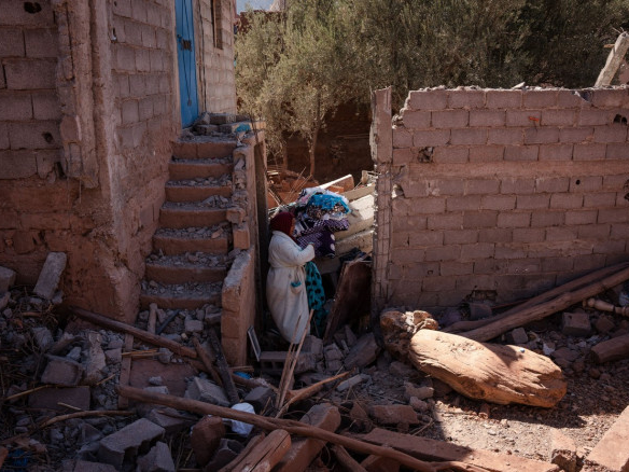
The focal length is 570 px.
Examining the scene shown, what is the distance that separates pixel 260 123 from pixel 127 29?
415 centimetres

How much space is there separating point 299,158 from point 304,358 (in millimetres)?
12561

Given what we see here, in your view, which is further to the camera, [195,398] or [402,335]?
[402,335]

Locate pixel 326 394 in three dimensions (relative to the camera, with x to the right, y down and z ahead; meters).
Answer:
(0.11, 1.38, 4.95)

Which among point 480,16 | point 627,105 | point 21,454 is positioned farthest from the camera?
point 480,16

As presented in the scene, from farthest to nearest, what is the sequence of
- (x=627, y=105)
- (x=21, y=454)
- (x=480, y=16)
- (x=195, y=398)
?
(x=480, y=16) → (x=627, y=105) → (x=195, y=398) → (x=21, y=454)

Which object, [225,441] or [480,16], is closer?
[225,441]

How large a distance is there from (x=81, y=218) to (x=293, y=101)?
11524 millimetres

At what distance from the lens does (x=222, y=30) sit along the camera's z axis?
10.6 metres

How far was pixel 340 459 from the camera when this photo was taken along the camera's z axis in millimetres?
3783

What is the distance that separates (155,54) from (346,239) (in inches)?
128

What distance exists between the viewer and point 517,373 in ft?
15.3

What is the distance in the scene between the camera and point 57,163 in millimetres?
4417

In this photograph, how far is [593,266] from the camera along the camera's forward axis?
6299mm

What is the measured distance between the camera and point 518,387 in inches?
182

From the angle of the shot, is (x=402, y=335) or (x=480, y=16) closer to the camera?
(x=402, y=335)

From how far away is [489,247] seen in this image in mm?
6086

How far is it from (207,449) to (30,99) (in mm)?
2842

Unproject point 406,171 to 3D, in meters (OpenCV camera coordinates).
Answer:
(0.94, -0.65, 5.78)

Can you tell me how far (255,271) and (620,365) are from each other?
3947 millimetres

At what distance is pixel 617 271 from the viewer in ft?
20.2

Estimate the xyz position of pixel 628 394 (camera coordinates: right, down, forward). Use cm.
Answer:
(276, 140, 497)

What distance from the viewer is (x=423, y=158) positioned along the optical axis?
18.8 ft
